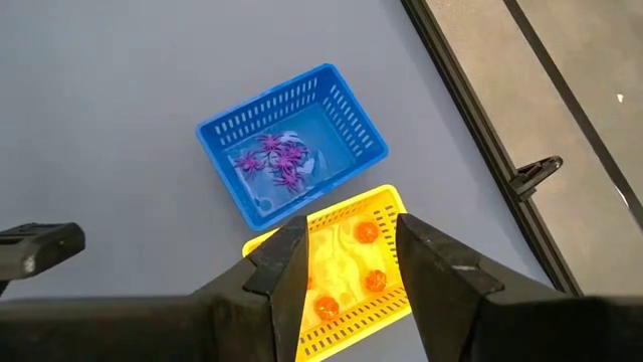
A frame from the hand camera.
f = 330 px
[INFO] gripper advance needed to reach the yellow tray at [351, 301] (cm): 17.1
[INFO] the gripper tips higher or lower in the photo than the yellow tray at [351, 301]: higher
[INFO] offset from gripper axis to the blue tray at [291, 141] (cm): left by 4.0; down by 3.2
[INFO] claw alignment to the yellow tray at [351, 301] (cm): right by 2.3; down by 17.6
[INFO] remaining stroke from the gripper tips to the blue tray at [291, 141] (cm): 25.8
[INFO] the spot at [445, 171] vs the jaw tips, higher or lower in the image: higher
